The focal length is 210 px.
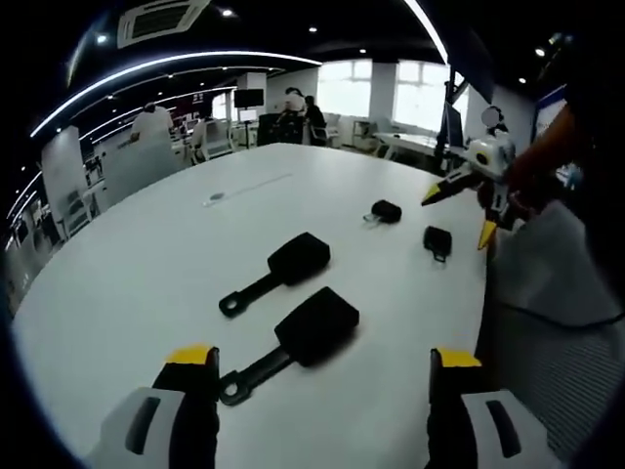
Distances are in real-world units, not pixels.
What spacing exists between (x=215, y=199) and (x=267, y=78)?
21.787ft

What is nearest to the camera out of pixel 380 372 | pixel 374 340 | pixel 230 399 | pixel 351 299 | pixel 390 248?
pixel 230 399

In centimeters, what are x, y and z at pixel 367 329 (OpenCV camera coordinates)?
(4.9, 8.6, 20.4)

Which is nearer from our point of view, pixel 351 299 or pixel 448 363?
pixel 448 363

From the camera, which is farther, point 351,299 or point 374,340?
point 351,299

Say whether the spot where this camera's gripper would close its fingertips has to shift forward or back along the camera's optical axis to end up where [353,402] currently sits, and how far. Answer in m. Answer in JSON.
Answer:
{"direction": "forward", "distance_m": 0.028}

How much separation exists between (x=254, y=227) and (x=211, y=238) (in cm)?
8.0

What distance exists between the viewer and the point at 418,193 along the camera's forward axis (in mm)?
511

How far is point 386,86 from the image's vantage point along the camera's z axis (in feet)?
10.83

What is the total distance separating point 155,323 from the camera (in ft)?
0.60

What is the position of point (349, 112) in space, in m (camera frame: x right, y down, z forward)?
(0.652, -3.142, 4.016)

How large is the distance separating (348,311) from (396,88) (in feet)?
16.05

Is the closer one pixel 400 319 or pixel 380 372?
pixel 380 372

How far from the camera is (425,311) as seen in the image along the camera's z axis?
0.22 metres

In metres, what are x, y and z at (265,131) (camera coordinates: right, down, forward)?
(-0.719, -1.513, 2.295)

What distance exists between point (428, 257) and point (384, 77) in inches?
192.23

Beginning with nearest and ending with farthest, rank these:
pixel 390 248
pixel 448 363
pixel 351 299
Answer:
pixel 448 363, pixel 351 299, pixel 390 248

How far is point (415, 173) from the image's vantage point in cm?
68.0

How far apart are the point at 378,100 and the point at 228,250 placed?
15.806 ft

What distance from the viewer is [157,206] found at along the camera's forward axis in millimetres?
432

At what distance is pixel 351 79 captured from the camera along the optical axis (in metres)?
3.60

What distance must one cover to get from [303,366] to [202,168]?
817mm

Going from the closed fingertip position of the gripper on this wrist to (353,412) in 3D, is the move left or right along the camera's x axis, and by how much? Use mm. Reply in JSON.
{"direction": "right", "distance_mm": 24}

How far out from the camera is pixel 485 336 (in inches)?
7.00

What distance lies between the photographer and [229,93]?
4410 millimetres

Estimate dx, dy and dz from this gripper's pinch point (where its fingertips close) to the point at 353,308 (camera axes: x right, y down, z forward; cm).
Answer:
(2.8, -0.1, 7.8)

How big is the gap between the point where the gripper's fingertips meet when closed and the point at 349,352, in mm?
84
